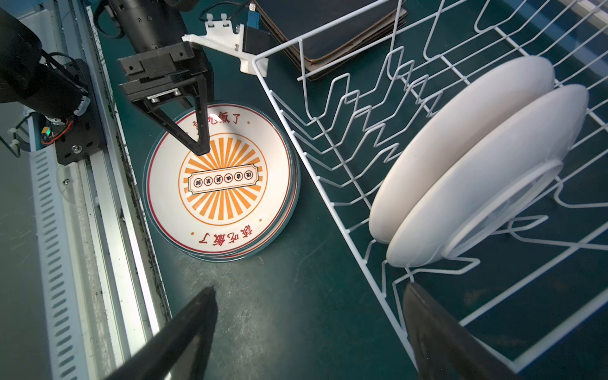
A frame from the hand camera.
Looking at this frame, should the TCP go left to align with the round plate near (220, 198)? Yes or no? yes
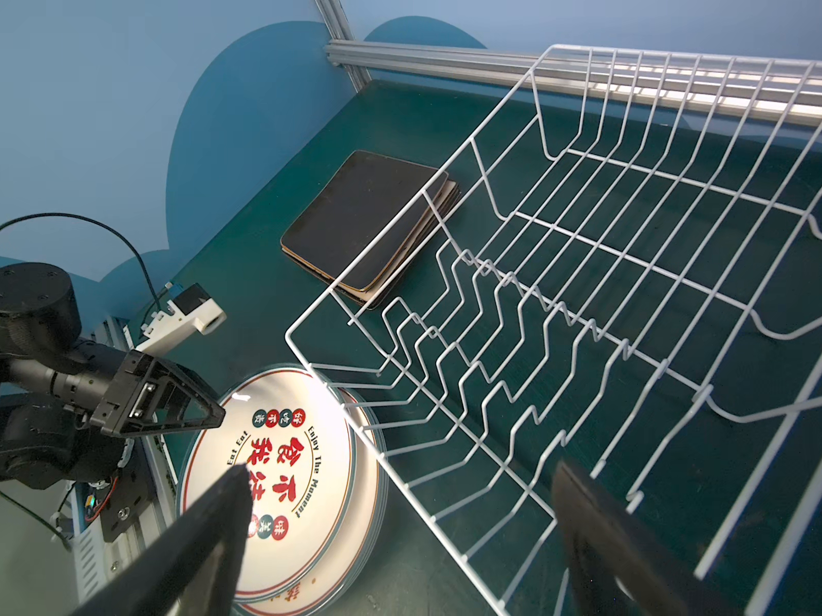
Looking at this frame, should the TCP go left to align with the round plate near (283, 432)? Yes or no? yes
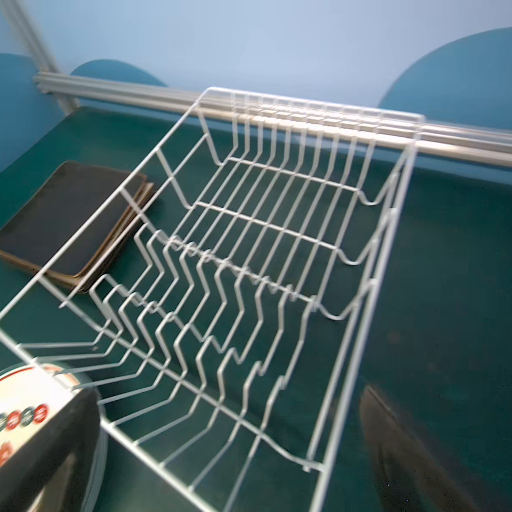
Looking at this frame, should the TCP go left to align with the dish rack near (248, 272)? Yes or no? no
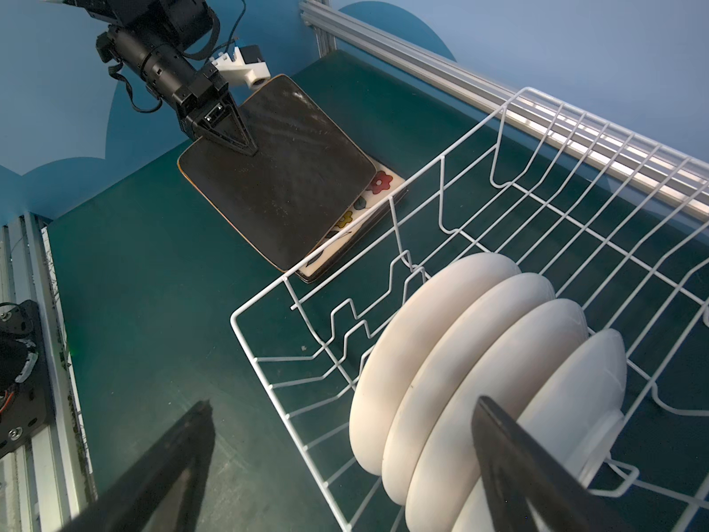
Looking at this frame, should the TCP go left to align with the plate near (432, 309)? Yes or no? no
